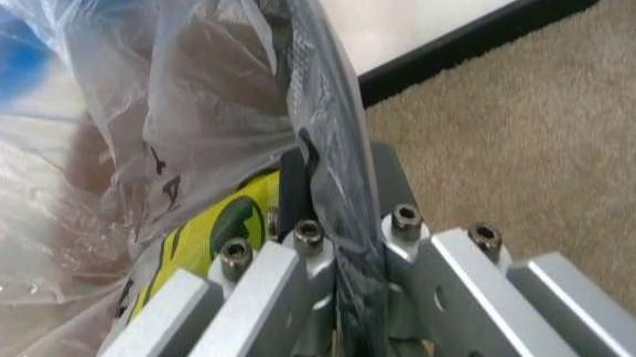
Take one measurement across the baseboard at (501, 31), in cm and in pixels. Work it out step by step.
Physical size ≈ 4.5 cm
Endpoints: (492, 12), (506, 42)
Size in the image = √((506 - 492)² + (42 - 12)²) = 33 px
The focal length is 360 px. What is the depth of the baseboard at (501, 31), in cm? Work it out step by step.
Distance = focal length × physical size / size in the image = 360 × 4.5 / 33 = 49.1 cm
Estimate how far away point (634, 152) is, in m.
0.391
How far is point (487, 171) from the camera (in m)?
0.441
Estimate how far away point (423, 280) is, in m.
0.084
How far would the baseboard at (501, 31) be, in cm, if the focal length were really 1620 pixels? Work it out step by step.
Distance = focal length × physical size / size in the image = 1620 × 4.5 / 33 = 220.9 cm
